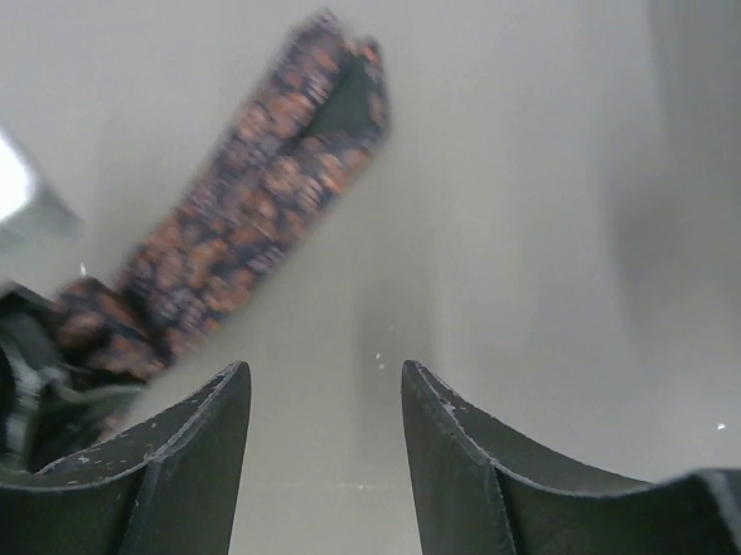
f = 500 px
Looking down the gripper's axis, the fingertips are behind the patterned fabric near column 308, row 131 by 5.8 inches.
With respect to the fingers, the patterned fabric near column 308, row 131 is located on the left.
